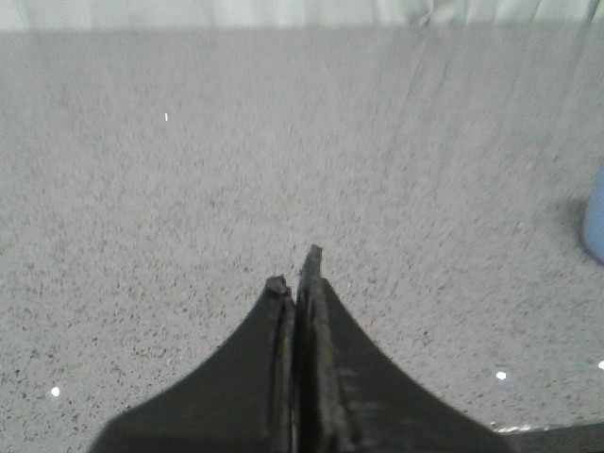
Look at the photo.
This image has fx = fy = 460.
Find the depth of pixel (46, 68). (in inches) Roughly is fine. around 23 inches
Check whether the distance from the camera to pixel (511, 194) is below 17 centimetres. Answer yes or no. no
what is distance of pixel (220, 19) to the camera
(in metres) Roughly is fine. around 0.72 metres
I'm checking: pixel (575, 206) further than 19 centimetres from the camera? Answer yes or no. yes
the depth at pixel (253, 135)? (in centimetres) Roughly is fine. around 48 centimetres
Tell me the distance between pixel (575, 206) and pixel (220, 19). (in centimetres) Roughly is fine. around 56 centimetres
